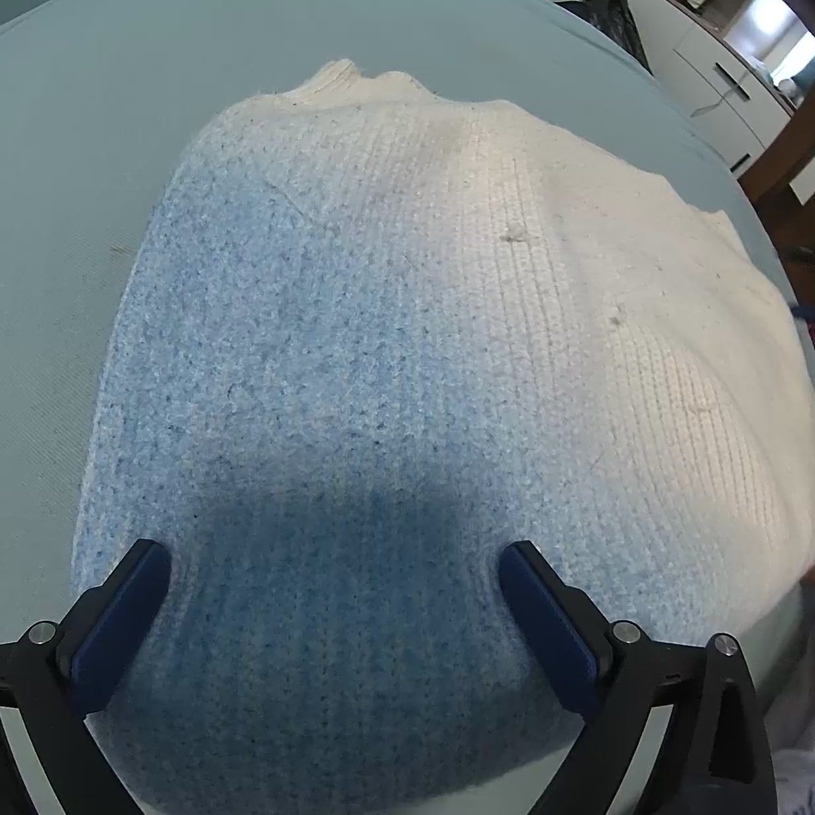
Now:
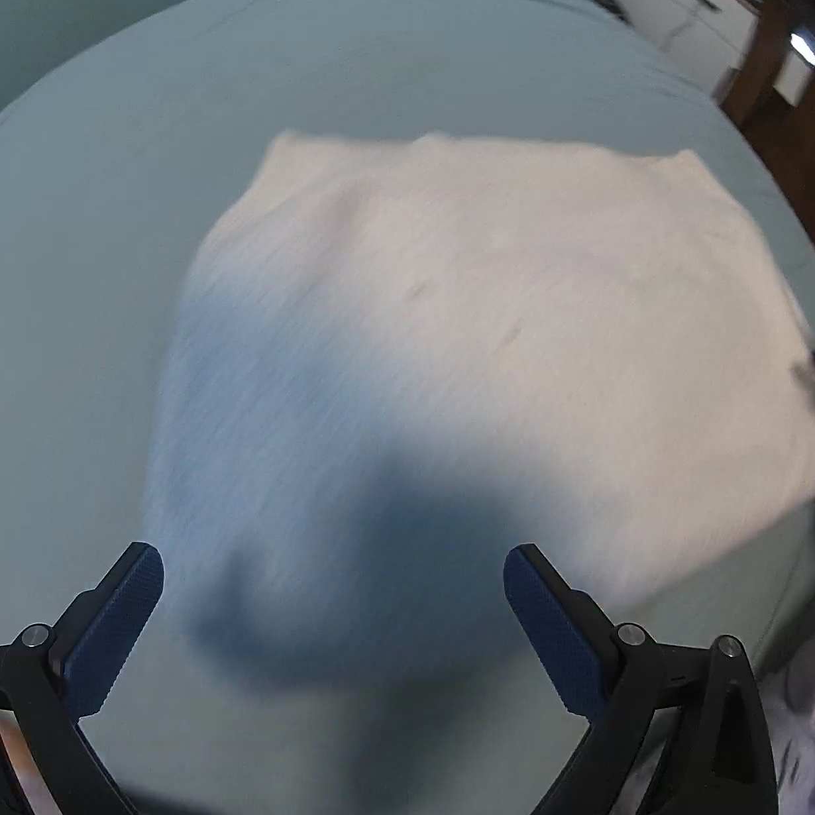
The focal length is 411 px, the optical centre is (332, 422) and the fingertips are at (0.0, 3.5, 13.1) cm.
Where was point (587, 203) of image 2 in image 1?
[654, 219]
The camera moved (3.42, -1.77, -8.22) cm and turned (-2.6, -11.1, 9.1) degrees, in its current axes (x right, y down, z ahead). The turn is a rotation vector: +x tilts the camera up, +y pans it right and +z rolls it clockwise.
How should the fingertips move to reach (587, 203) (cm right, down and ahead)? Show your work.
In image 1: (654, 219)
Lens distortion: too large to triangulate
Depth ≈ 20.2 cm
Right of the camera ≈ 16.7 cm
Down from the camera ≈ -14.4 cm
Offset = (right, down, depth) - fingertips = (16.7, -14.4, 20.2) - (0.0, 3.5, 13.1) = (16.7, -17.9, 7.1) cm
Would closing now pinch that exact spot? no
